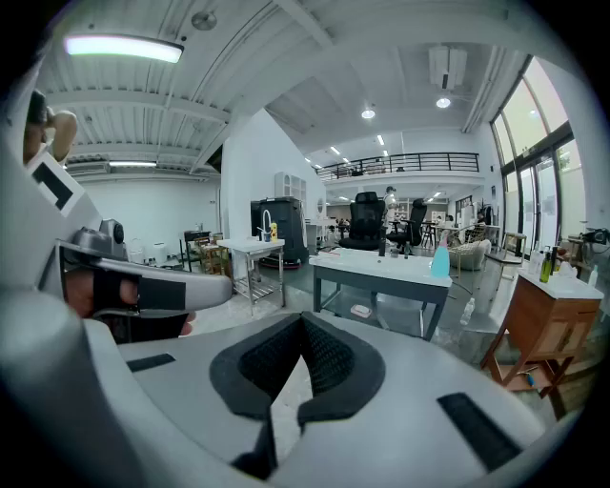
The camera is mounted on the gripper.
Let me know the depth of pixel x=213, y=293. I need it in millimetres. It's roughly 96 millimetres from the lens.
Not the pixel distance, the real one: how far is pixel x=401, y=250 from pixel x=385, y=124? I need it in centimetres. My estimate is 562.4 centimetres.
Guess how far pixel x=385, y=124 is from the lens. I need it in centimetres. It's roughly 445.1 centimetres from the lens.
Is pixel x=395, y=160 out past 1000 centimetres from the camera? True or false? false
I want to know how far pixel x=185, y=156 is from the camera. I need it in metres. I'd estimate 2.629 metres.
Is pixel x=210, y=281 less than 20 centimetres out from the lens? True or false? true
